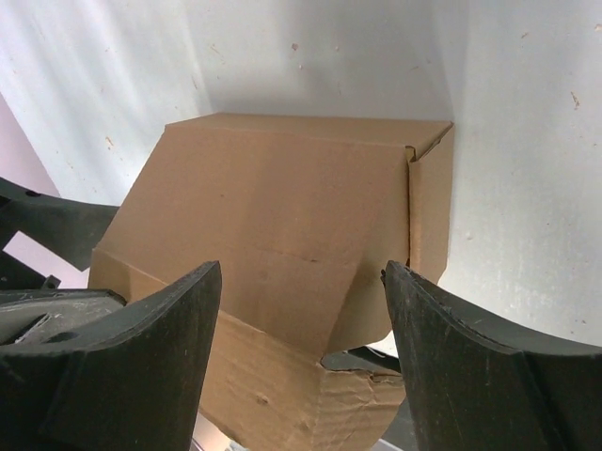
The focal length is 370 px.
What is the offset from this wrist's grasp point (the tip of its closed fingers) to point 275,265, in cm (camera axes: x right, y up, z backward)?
(-1.1, -0.3, -1.5)

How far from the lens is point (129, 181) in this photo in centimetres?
45.5

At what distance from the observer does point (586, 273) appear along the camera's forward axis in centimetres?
18.7

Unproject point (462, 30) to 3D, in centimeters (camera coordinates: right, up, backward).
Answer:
(7.3, 8.7, -16.9)

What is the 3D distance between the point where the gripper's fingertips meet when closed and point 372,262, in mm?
30

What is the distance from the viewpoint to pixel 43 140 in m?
0.563

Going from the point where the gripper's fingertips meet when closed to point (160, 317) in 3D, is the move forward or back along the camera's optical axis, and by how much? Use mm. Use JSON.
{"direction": "back", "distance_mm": 59}

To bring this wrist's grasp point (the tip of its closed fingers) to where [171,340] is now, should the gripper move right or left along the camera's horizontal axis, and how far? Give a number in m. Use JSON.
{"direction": "left", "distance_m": 0.033}

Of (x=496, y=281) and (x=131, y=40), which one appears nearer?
(x=496, y=281)

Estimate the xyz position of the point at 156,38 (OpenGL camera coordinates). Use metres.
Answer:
(-0.116, 0.145, -0.296)

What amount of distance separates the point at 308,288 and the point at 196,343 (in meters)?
0.051

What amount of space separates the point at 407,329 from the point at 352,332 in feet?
0.114

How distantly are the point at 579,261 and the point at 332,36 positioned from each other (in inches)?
6.96

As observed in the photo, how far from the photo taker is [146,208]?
0.230 m

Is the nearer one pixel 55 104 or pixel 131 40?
pixel 131 40

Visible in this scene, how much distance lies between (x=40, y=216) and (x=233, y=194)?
163 mm

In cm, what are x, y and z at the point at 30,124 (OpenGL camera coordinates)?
(-40.9, 14.5, -56.1)

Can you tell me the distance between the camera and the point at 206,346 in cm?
12.9

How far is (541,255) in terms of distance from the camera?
196 mm

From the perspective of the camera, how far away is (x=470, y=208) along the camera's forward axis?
0.679 feet

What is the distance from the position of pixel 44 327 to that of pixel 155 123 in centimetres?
21.9

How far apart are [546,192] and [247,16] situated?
19.9 cm

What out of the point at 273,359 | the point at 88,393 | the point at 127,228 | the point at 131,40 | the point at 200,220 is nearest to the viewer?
the point at 88,393

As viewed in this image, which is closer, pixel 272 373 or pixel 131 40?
pixel 272 373

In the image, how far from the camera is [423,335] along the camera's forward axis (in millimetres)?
103

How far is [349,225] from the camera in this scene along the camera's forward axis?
15.6 centimetres

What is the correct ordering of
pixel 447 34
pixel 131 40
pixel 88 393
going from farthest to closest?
pixel 131 40
pixel 447 34
pixel 88 393
